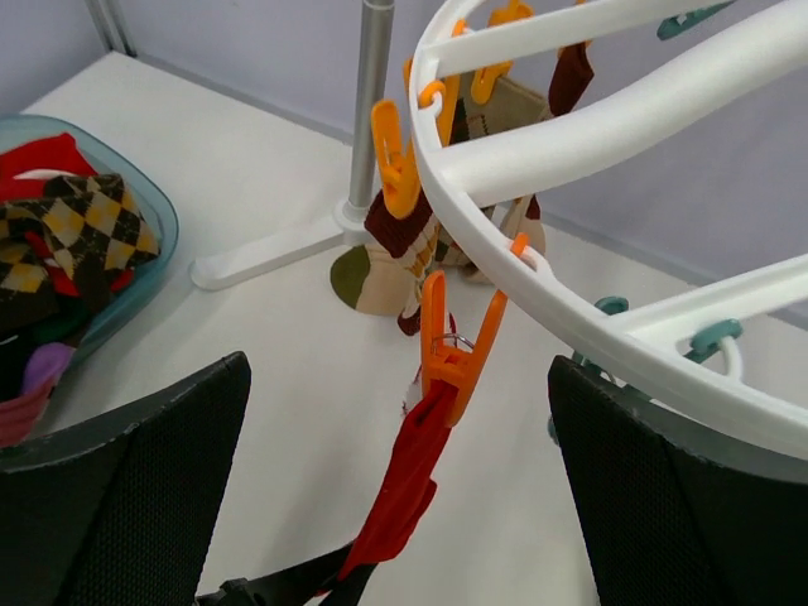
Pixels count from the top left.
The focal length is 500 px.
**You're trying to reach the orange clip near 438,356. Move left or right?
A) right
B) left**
A)

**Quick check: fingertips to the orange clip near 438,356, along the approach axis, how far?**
20 mm

